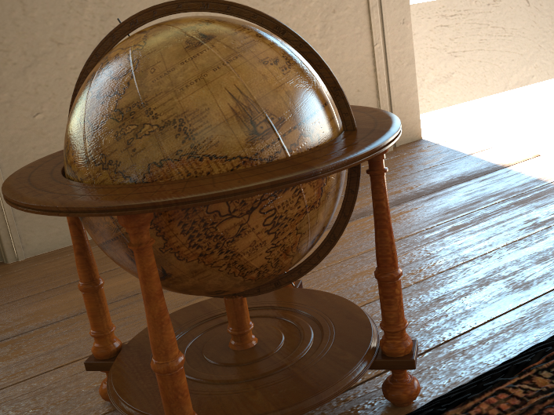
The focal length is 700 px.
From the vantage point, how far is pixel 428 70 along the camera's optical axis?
24.0ft

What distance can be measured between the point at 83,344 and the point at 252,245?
1.61 metres

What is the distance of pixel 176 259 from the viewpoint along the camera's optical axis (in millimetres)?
2001

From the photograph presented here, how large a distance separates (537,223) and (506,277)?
74cm

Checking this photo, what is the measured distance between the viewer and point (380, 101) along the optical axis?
19.1 ft

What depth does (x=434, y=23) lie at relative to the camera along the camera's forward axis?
7.23 m

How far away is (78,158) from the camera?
6.67 ft

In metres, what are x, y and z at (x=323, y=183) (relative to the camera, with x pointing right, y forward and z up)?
(0.14, 2.07, 0.07)

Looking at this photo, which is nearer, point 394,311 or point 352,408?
point 394,311

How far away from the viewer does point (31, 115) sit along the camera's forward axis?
4.50 meters

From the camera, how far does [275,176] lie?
1.75 meters

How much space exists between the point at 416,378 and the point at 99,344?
118 cm

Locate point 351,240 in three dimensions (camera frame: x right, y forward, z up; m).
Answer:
(0.43, 4.04, -0.19)

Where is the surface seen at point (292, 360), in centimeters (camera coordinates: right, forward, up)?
(5, 235, -52)

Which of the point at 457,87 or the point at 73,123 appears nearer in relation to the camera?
the point at 73,123

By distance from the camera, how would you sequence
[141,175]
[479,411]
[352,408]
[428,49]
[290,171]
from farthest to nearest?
[428,49] > [352,408] > [479,411] > [141,175] > [290,171]

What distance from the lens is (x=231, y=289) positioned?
2.17m

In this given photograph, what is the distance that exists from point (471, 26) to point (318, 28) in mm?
2804

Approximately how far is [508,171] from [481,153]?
61 cm

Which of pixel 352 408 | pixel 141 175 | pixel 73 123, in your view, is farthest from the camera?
pixel 352 408

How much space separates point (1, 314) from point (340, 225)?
2.31 m

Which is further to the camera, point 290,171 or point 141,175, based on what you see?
point 141,175

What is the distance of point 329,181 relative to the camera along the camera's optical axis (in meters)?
2.10
